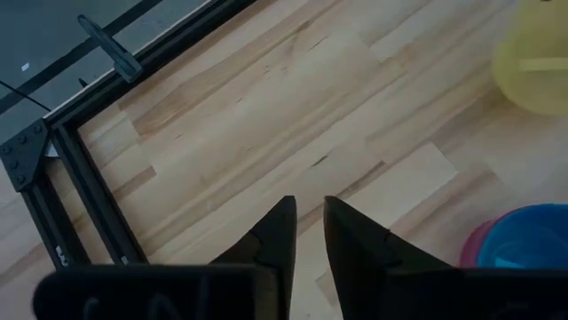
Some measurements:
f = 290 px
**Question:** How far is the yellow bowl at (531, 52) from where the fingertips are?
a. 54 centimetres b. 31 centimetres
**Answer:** b.

